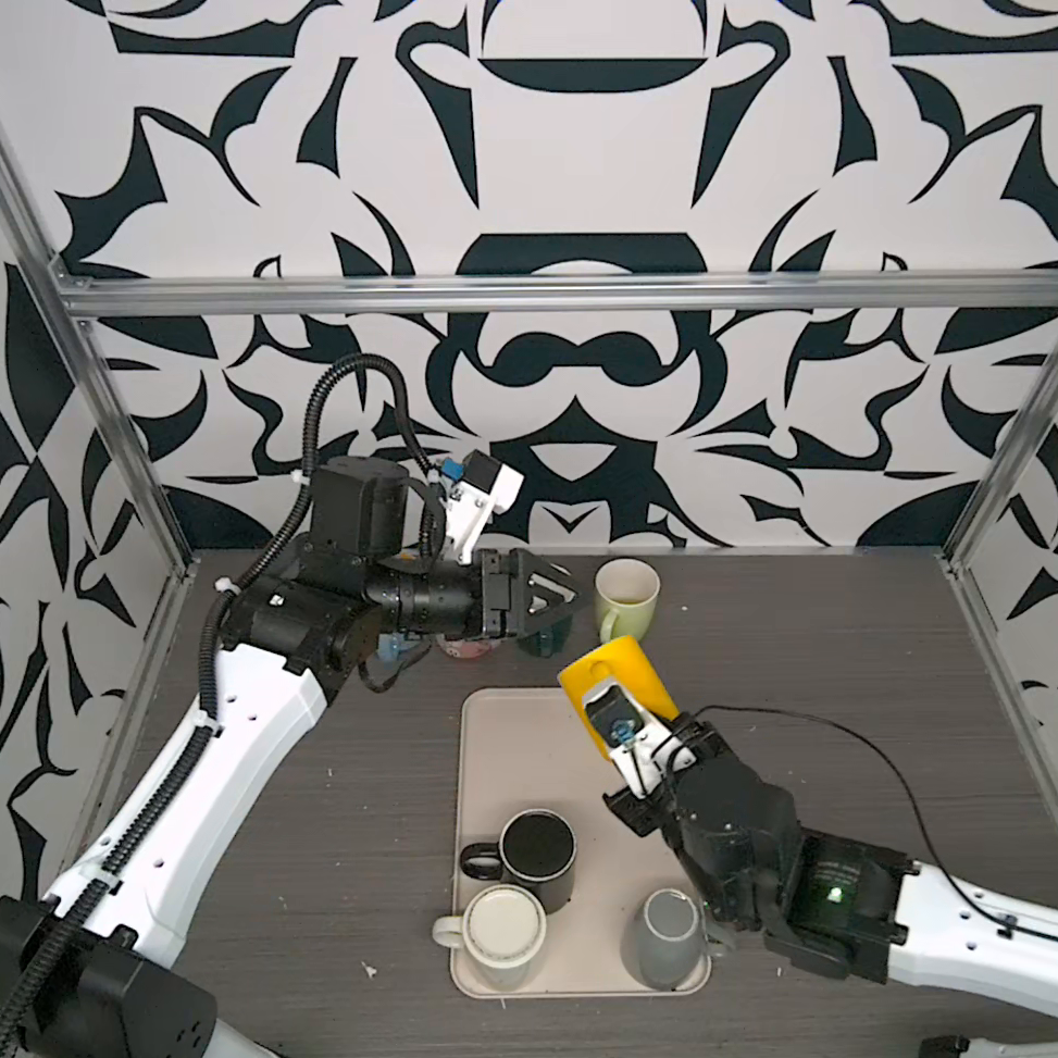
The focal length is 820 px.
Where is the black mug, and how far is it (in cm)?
(531, 849), 84.2 cm
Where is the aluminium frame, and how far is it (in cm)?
(72, 297), 94.9 cm
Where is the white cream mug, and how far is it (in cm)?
(502, 929), 80.3 cm
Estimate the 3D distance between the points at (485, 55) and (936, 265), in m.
0.552
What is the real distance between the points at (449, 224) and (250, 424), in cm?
38.6
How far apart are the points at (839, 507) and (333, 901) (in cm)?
88.7
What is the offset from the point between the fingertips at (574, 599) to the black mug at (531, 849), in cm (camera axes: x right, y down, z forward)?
-3.7, 24.8, 15.9
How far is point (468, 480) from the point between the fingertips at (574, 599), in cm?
13.2
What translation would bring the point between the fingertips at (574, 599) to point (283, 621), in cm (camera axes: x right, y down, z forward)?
-19.2, 2.1, -16.4
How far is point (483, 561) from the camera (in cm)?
60.1
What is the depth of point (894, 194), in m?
0.888
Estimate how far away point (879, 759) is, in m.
0.582
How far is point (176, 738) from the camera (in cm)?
47.2
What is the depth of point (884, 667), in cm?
113.3
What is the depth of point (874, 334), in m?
1.022
